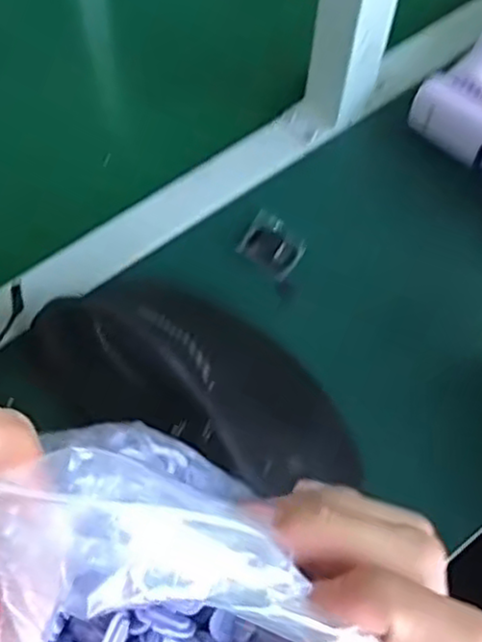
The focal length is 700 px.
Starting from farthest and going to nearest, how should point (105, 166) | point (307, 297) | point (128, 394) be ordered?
1. point (105, 166)
2. point (307, 297)
3. point (128, 394)

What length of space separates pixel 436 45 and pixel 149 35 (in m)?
0.526

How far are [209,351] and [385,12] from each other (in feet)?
0.922

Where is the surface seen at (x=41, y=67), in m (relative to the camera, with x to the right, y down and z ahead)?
(-0.272, -0.344, 0.951)

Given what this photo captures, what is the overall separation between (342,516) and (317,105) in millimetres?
465

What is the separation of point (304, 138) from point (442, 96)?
0.110 meters

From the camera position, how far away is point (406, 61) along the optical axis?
62.4cm

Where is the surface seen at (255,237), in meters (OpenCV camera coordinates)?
(0.010, -0.063, 0.531)

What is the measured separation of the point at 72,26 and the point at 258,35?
281 mm

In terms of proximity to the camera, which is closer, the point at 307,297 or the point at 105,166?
the point at 307,297

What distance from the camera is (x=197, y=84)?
3.559 feet

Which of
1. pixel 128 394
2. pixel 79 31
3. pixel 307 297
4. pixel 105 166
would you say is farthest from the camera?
pixel 105 166

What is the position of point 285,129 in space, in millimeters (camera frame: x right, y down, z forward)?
(36, -158, 583)

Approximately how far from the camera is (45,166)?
3.460 ft

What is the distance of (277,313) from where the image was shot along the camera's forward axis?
1.836 feet

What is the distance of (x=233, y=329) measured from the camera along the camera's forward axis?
0.559 meters

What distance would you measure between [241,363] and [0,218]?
64.5cm

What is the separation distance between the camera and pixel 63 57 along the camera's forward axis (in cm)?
95.8

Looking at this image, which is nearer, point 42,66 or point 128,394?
point 128,394

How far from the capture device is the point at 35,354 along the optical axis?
1.518ft

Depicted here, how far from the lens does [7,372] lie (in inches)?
18.17

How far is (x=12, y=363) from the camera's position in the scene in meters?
0.461
